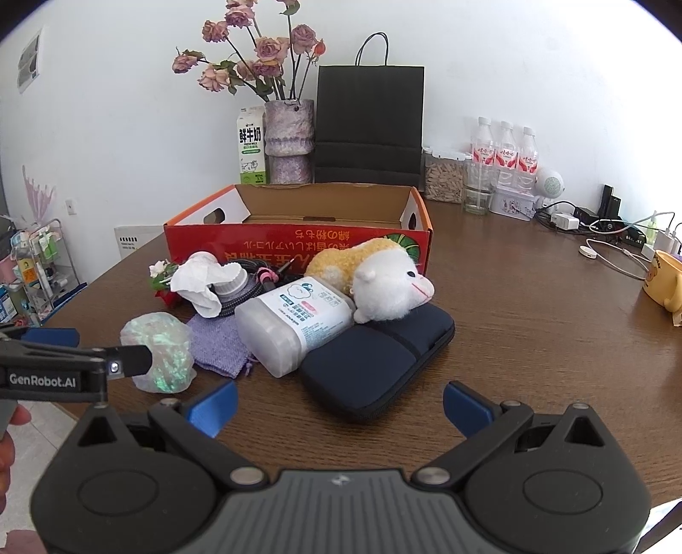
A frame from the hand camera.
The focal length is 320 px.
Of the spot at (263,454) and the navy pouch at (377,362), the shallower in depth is the spot at (263,454).
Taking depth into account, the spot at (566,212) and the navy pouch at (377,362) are 805 millimeters apart.
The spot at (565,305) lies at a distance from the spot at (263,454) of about 386 millimeters.
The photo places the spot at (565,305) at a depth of 337 millimeters.
